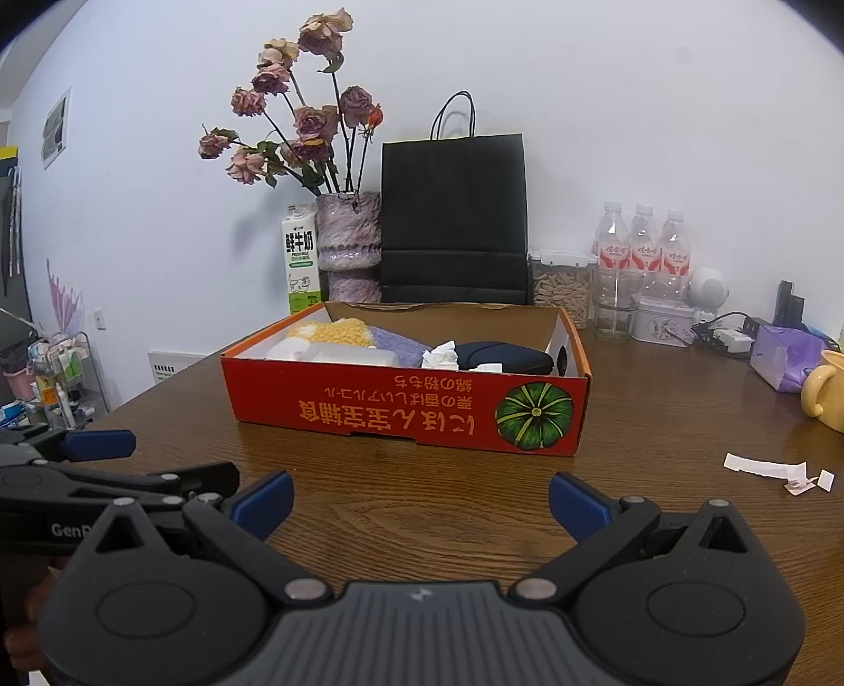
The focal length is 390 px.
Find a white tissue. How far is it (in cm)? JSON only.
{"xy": [441, 355], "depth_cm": 38.2}
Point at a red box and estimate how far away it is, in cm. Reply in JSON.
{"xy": [514, 413], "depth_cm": 29.4}
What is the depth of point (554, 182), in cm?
64.0
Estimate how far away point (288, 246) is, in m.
0.740
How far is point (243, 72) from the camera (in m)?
0.698
